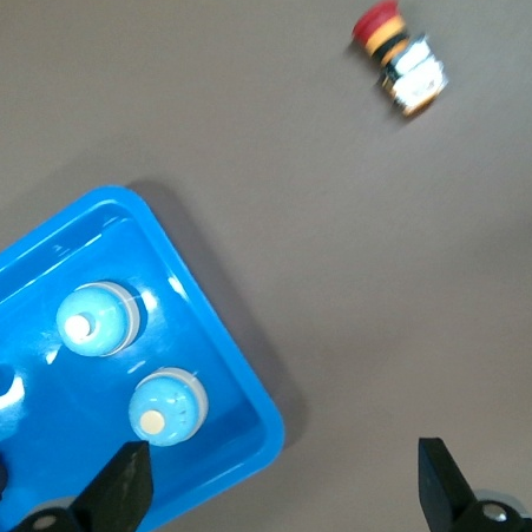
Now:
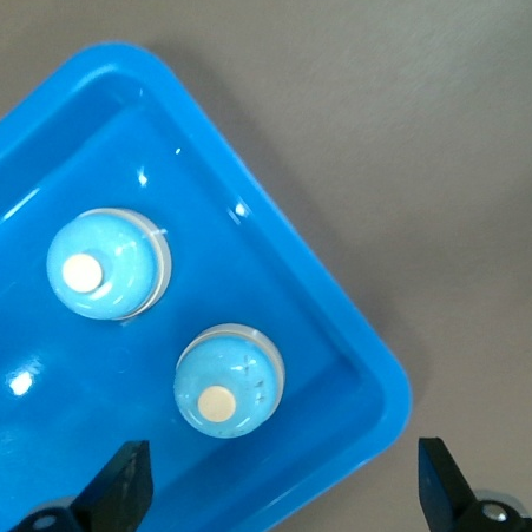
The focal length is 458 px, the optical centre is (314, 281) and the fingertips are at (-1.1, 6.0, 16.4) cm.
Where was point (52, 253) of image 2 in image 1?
[60, 311]
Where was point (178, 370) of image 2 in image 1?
[133, 396]
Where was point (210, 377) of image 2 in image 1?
[151, 404]
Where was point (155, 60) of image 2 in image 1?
[136, 197]
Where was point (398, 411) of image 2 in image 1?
[273, 444]
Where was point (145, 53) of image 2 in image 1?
[131, 192]
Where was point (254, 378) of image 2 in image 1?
[179, 407]
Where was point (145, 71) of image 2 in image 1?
[130, 203]
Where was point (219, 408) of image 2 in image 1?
[153, 425]
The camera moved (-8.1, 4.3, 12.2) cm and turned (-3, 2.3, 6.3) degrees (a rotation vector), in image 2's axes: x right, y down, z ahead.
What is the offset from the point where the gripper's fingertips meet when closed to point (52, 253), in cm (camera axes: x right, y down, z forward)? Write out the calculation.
In image 1: (60, 311)
Lens distortion: small
With the camera's turn undone = (60, 311) rotated by (3, -2.3, -6.3) degrees = (40, 317)
Shift in y = 317 − 253 = 64 px
Pixels from centre = 317 − 281 = 36 px
Depth = (focal length × move down − pixels from centre × move ahead) / shift = (458 × 4.3 − 36 × 12.2) / 64 = (1969.4 − 439.2) / 64 = 1530.2 / 64 = 23.9 cm
Right of the camera = (x − centre x) × depth / focal length = (52 − 314) × 23.9 / 458 = -13.7 cm
Down from the camera = (y − centre y) × depth / focal length = (253 − 281) × 23.9 / 458 = -1.5 cm
Offset = (right, down, depth) − fingertips = (-13.7, -1.5, 23.9) − (-1.1, 6.0, 16.4) = (-12.6, -7.5, 7.5) cm
If I closed now, would that point be between the fingertips? no
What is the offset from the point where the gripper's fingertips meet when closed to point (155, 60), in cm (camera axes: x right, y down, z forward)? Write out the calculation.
In image 1: (136, 197)
Lens distortion: small
With the camera's turn undone = (136, 197) rotated by (3, -2.3, -6.3) degrees = (103, 192)
Shift in y = 192 − 60 = 132 px
Pixels from centre = 192 − 281 = -89 px
Depth = (focal length × move down − pixels from centre × move ahead) / shift = (458 × 4.3 − (-89) × 12.2) / 132 = (1969.4 − (-1085.8)) / 132 = 3055.2 / 132 = 23.1 cm
Right of the camera = (x − centre x) × depth / focal length = (155 − 314) × 23.1 / 458 = -8.0 cm
Down from the camera = (y − centre y) × depth / focal length = (60 − 281) × 23.1 / 458 = -11.1 cm
Offset = (right, down, depth) − fingertips = (-8.0, -11.1, 23.1) − (-1.1, 6.0, 16.4) = (-6.9, -17.1, 6.7) cm
If I closed now, would that point be between the fingertips? no
